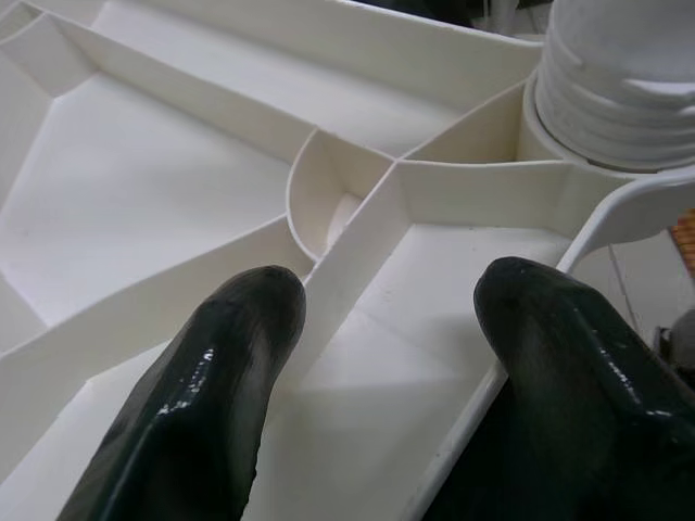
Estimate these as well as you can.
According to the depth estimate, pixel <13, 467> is 13.6 centimeters from the camera.
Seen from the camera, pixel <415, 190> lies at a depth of 13.6 centimeters.
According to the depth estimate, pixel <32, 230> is 19.6 centimeters from the camera.
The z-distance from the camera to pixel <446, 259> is 13.1 centimeters.
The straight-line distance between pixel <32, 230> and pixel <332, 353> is 16.0 centimeters.
